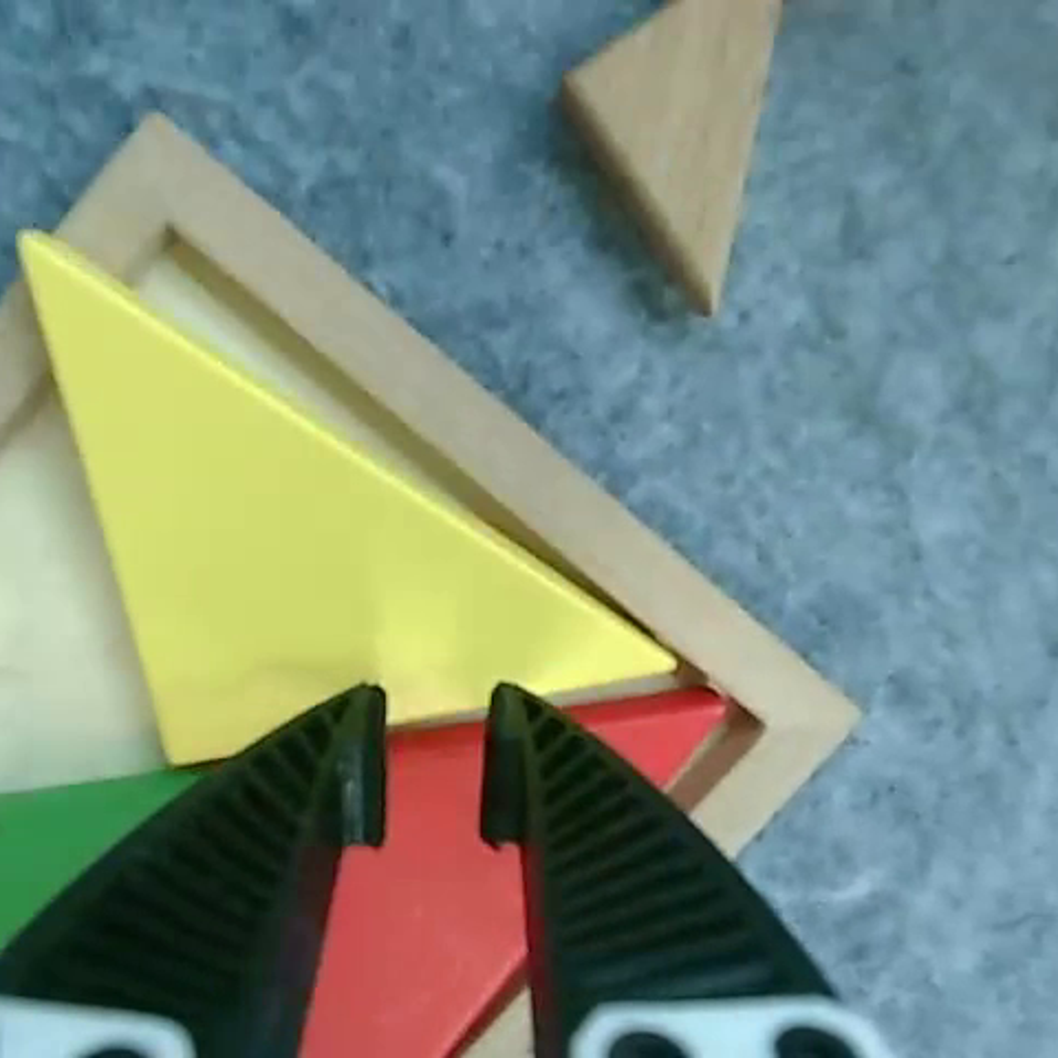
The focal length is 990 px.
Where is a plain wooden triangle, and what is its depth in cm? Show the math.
Position in the image: (668, 100)
Edge pixels: (576, 123), (747, 158)
Size in pixels = sqrt((747 - 576)**2 + (158 - 123)**2) = 175 px
True size ~ 2.1 cm
Depth = focal length * true size / size in pixels = 990 * 2.1 / 175 = 11.9 cm
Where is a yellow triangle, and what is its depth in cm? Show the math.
Position in the image: (285, 571)
Edge pixels: (161, 732), (349, 447)
Size in pixels = sqrt((349 - 161)**2 + (732 - 447)**2) = 341 px
True size ~ 4.5 cm
Depth = focal length * true size / size in pixels = 990 * 4.5 / 341 = 13.1 cm
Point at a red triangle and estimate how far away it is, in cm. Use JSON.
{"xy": [424, 946], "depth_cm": 13.3}
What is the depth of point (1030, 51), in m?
0.127
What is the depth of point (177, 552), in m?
0.122
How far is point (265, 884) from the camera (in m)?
0.089
